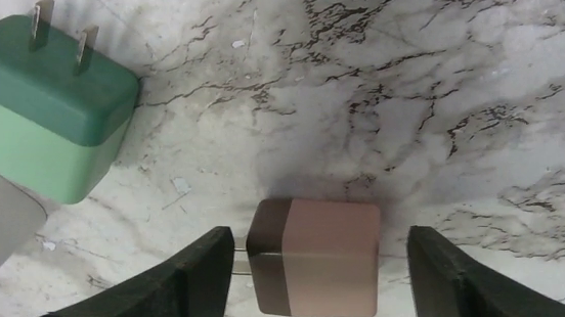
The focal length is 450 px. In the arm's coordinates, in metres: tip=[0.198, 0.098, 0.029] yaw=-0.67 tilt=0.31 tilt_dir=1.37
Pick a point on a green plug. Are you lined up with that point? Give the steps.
Green plug: at (43, 106)
Where the gripper would land: (321, 235)
Offset right in the picture ≈ -0.076 m
Offset up in the picture ≈ 0.047 m
Picture right, in the arm's axes = (cos(yaw), sin(yaw)) = (cos(-0.67), sin(-0.67)) = (0.784, -0.621)
Picture up, in the arm's axes = (-sin(yaw), cos(yaw)) = (0.621, 0.784)
Move = offset right * picture right + offset up * picture up = -0.076 * (0.784, -0.621) + 0.047 * (0.621, 0.784) = (-0.030, 0.084) m
Goal = tip + move = (0.198, 0.098) + (-0.030, 0.084) = (0.168, 0.182) m
Length of the move = sqrt((-0.030)^2 + 0.084^2) = 0.089 m
Lined up (within 0.02 m)? 0.089 >= 0.02, so no
